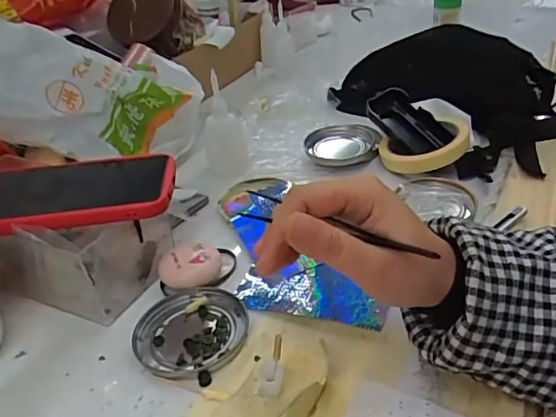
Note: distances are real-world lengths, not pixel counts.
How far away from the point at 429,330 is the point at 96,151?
360 mm

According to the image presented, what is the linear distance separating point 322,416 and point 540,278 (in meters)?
0.16

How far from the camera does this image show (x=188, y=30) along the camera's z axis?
0.71 metres

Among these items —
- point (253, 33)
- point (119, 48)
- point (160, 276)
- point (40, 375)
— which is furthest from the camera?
point (253, 33)

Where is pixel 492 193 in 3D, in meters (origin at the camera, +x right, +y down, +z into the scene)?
(0.217, -0.016, 0.487)

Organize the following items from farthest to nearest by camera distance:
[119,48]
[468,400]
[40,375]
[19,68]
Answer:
[119,48] > [19,68] > [40,375] > [468,400]

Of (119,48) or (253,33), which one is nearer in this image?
(119,48)

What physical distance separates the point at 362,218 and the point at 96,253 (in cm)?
19.8

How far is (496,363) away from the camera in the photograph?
27.6 cm

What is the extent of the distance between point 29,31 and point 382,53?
0.41 meters

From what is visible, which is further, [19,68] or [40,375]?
[19,68]

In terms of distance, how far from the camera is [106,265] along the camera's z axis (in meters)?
0.39

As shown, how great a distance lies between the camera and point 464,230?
0.949ft

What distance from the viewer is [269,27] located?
0.84 m

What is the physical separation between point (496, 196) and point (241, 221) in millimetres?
252

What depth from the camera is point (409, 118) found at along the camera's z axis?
1.858ft

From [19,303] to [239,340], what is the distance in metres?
0.19

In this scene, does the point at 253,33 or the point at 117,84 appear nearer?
the point at 117,84

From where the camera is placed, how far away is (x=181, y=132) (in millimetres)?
560

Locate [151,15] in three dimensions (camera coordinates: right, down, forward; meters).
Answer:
(-0.174, -0.271, 0.736)

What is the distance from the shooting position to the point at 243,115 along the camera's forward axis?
0.71m

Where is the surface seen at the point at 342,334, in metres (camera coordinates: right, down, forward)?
(0.047, 0.091, 0.357)

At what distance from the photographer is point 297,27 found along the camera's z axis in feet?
3.05
